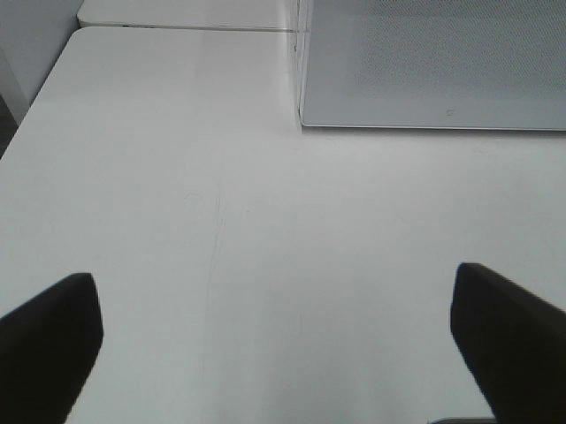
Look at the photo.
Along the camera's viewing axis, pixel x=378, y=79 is 49.1 centimeters out.
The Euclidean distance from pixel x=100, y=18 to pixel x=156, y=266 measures 49.3 centimeters.
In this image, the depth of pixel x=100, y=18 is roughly 71.8 centimeters.
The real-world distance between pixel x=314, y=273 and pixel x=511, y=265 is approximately 19.4 centimeters.
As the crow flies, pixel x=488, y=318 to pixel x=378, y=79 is 42.2 centimeters.
